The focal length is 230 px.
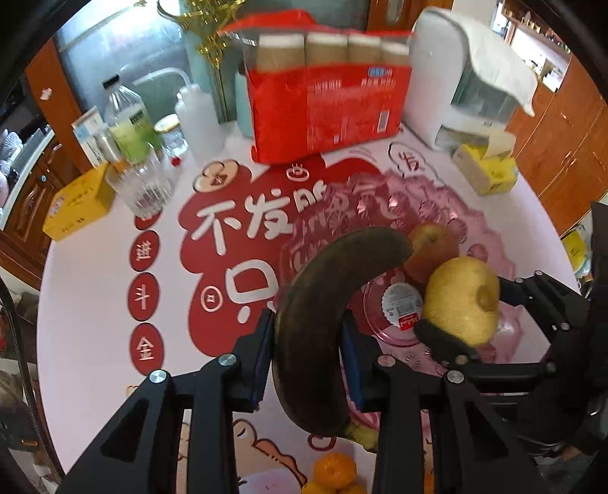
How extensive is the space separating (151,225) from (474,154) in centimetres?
55.9

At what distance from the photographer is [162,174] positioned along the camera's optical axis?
0.29m

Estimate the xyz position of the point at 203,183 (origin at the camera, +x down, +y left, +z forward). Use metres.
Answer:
(-0.113, 0.151, 0.322)

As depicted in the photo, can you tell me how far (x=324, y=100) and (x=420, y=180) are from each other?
0.16 m

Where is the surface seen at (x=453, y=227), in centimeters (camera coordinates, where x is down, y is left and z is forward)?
(-3.8, -18.9, 24.8)

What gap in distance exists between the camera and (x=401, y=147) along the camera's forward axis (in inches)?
14.80

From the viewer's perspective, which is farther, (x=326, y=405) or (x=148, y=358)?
(x=148, y=358)

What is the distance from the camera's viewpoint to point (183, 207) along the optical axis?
0.30 meters

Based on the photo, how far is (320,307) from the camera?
0.10 meters

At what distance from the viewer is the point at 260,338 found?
9.4 cm

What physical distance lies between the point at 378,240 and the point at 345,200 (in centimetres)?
12.8

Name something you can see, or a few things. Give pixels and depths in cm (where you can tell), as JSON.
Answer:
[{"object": "pink cut-glass fruit plate", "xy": [471, 213]}, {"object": "tabletop", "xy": [95, 304]}, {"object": "blackened banana", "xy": [323, 323], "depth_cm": 10.1}, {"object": "pink glass dish", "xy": [437, 213]}]

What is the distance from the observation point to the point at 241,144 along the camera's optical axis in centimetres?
36.4

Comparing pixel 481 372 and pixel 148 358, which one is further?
pixel 148 358

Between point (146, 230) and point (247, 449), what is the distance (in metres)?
0.31

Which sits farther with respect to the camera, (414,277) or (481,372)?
(414,277)

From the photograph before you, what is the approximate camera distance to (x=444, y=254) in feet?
0.68

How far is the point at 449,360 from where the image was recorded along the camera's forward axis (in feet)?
0.36
